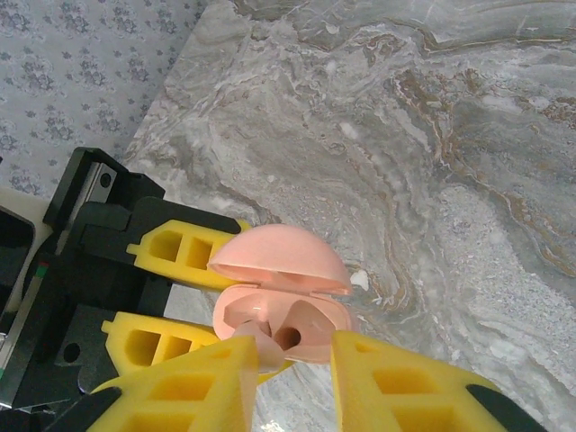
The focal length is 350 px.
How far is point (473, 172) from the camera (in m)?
0.330
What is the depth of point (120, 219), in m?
0.148
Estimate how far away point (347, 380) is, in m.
0.071
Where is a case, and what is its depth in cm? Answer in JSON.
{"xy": [280, 263], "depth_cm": 11.0}
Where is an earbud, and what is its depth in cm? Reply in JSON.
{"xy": [261, 346], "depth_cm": 9.9}
